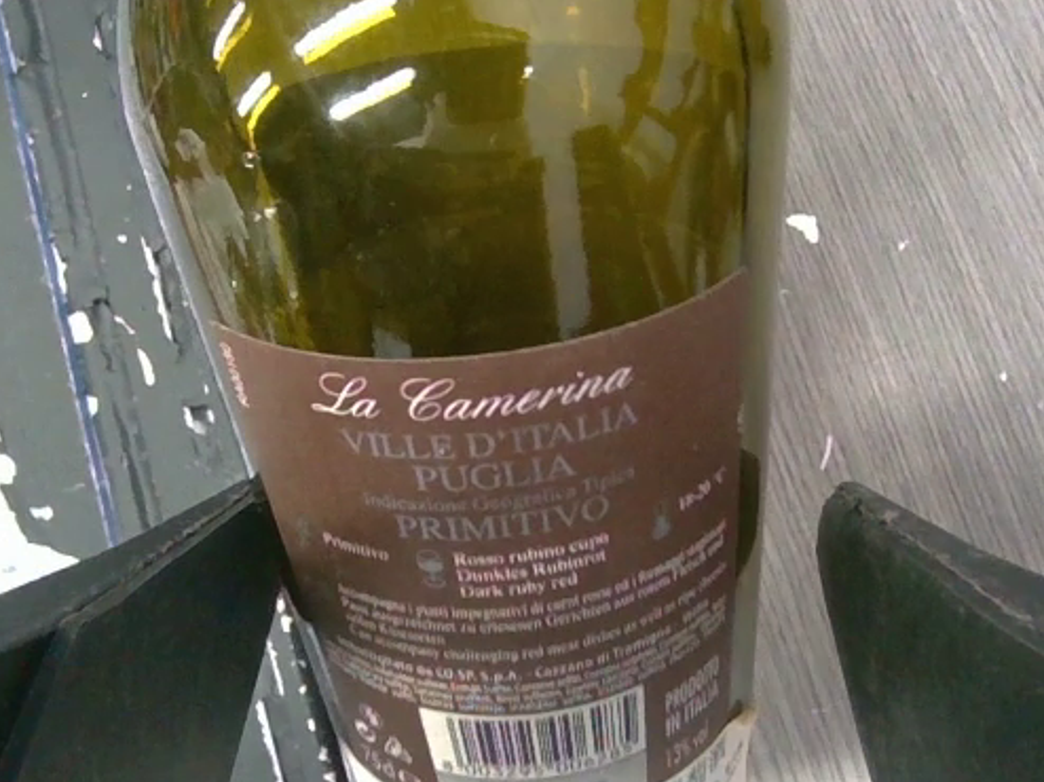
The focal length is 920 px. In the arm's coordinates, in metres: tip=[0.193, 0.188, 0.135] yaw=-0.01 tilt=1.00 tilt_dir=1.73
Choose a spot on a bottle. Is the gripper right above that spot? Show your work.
Bottle: pixel (453, 60)
Going straight down, the gripper lands at: (545, 500)
Offset right in the image ~ 0.014 m (measured in the arm's xy plane; from this camera angle, the point appears left of the landing spot)
Offset up in the image ~ 0.037 m
Image right, in the arm's axes = (cos(yaw), sin(yaw)) = (cos(-0.01), sin(-0.01)) = (1.000, -0.010)
Image up, in the arm's axes = (-sin(yaw), cos(yaw)) = (0.010, 1.000)
Move = offset right * image right + offset up * image up = 0.014 * (1.000, -0.010) + 0.037 * (0.010, 1.000) = (0.014, 0.037) m
Target = tip + move = (0.193, 0.188) + (0.014, 0.037) = (0.207, 0.225) m
Length of the move = sqrt(0.014**2 + 0.037**2) = 0.040 m
Lined up (within 0.02 m)? 0.040 >= 0.02, so no
